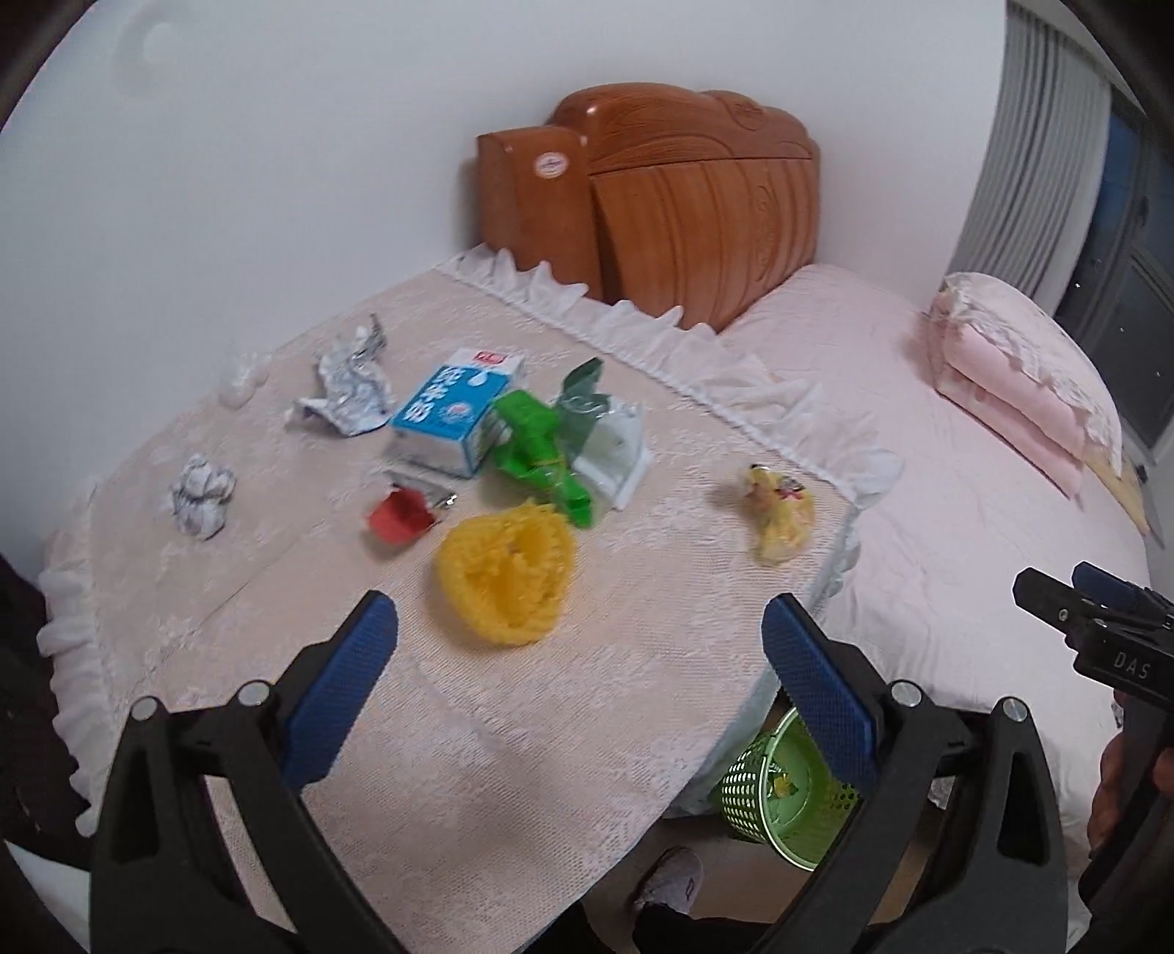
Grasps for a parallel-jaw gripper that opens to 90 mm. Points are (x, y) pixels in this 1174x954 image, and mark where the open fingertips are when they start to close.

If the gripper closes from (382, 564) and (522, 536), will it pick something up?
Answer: No

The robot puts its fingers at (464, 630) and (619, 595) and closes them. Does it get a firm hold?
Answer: No

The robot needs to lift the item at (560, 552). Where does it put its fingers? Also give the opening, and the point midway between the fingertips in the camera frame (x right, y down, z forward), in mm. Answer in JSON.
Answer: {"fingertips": [[439, 600], [580, 542]], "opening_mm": 90, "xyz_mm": [-39, 53, 255]}

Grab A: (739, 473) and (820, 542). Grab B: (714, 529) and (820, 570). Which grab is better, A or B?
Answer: A

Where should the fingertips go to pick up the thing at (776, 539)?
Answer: [[726, 484], [820, 542]]

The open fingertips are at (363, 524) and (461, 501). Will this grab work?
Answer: Yes

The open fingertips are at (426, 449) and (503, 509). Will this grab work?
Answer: No

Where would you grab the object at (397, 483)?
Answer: [[386, 484], [440, 550]]

